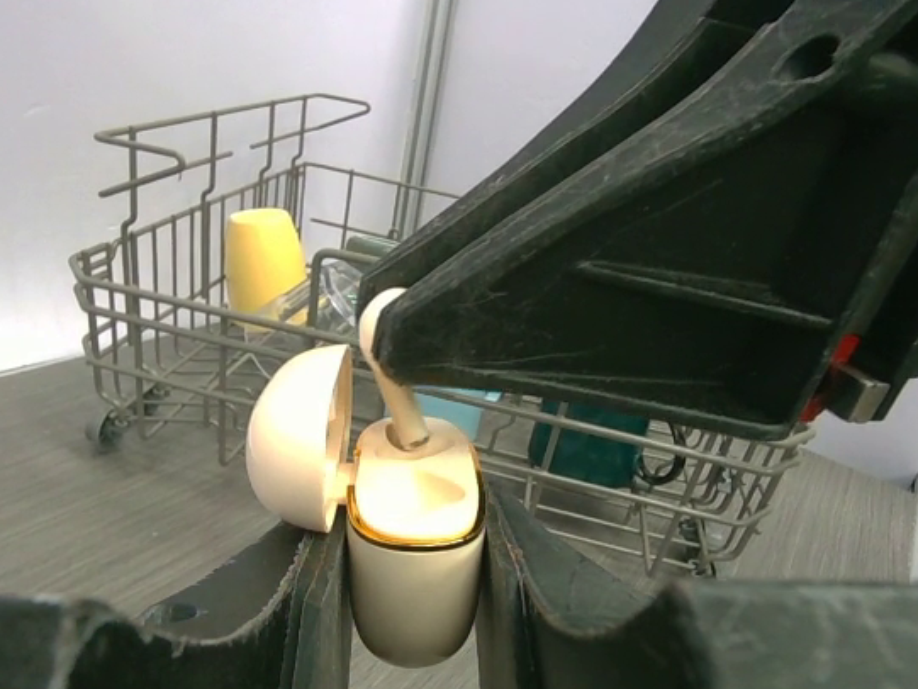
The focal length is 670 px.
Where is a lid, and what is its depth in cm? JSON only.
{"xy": [301, 420], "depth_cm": 9.6}
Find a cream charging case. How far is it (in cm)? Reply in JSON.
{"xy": [414, 503], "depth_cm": 10.7}
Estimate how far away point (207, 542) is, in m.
0.448
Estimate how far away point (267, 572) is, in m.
0.089
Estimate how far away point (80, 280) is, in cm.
44.4
